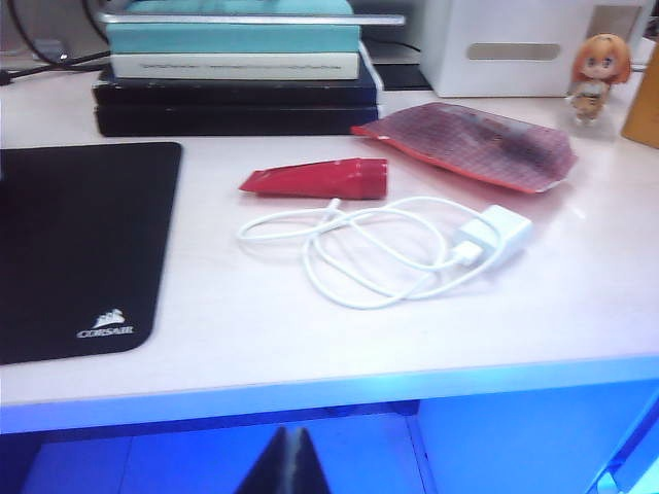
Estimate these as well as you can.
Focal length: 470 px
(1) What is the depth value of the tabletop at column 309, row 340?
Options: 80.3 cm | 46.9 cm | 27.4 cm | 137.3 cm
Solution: 27.4 cm
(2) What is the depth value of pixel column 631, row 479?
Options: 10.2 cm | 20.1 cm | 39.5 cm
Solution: 39.5 cm
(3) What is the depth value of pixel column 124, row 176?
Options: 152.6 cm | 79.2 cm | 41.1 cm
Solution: 41.1 cm
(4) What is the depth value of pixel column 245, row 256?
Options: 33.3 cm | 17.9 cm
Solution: 33.3 cm
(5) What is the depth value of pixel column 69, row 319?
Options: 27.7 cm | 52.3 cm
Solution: 27.7 cm
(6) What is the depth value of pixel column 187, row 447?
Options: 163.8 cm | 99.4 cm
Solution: 99.4 cm
